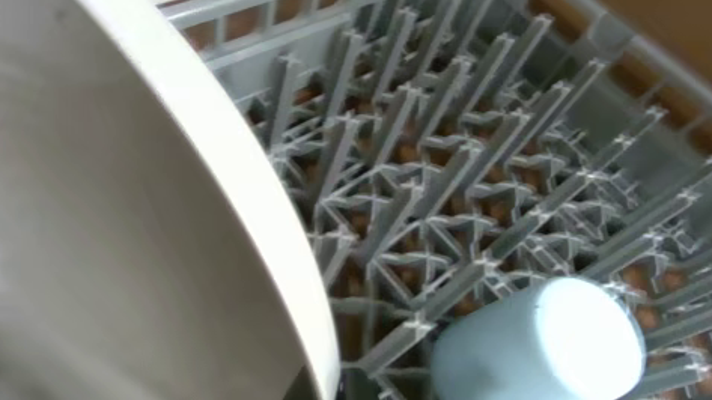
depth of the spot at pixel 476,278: 25.6cm
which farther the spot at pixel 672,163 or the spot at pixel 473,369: the spot at pixel 672,163
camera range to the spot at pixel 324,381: 7.7cm
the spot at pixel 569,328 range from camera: 22.4cm
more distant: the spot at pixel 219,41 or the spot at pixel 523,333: the spot at pixel 219,41
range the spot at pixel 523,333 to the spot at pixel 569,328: 2.1cm
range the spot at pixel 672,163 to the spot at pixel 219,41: 37.4cm
